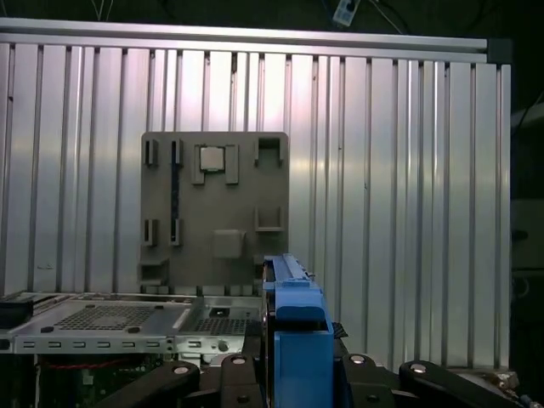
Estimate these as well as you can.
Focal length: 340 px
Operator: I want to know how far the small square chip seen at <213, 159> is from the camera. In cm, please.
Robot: 47.1 centimeters
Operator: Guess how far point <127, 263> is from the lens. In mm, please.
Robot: 479 millimeters
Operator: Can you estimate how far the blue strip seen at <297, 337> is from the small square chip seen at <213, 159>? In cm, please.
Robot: 38.1 centimeters
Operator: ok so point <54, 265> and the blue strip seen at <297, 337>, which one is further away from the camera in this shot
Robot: point <54, 265>
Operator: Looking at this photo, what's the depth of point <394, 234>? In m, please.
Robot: 0.494 meters
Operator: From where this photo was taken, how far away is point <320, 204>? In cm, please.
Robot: 49.1 centimeters
